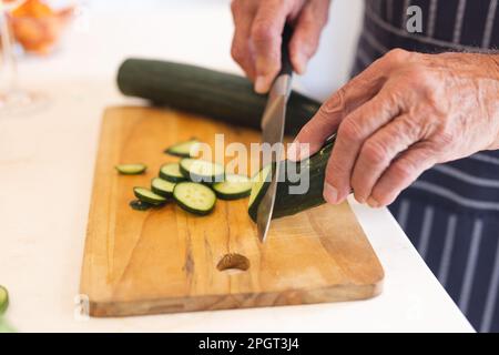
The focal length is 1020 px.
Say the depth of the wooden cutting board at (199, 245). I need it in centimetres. Somewhere near 88.2 centimetres.
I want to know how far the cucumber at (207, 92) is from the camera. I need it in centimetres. Maybe 112.9 centimetres.
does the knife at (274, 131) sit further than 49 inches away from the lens no
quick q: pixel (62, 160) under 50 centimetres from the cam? no
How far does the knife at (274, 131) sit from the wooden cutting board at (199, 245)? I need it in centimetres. About 16.2 centimetres, straight-line.
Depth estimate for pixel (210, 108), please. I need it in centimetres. It's about 112.5 centimetres away.
